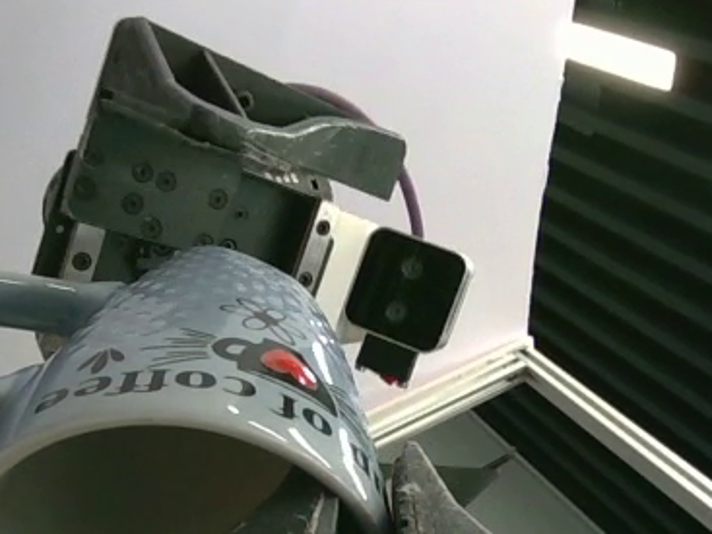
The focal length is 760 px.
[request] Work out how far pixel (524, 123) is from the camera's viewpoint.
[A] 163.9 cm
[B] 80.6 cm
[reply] B
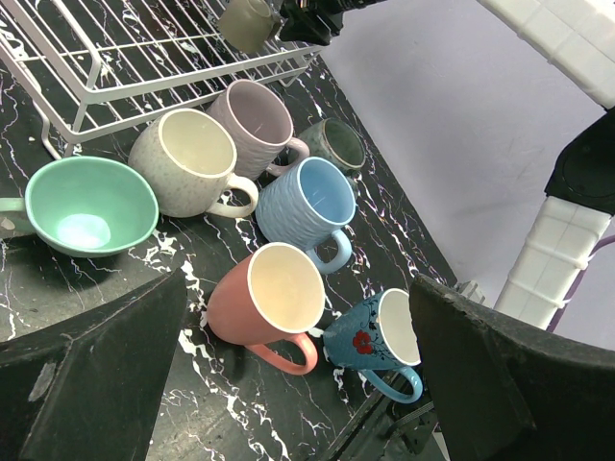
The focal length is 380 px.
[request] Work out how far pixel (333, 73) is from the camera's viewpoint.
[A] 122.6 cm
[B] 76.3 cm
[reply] B
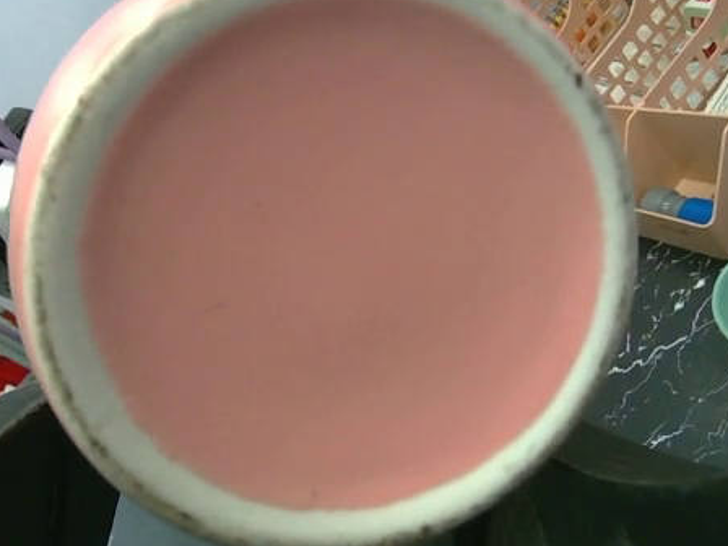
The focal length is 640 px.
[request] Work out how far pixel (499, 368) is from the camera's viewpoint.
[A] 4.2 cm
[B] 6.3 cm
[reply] B
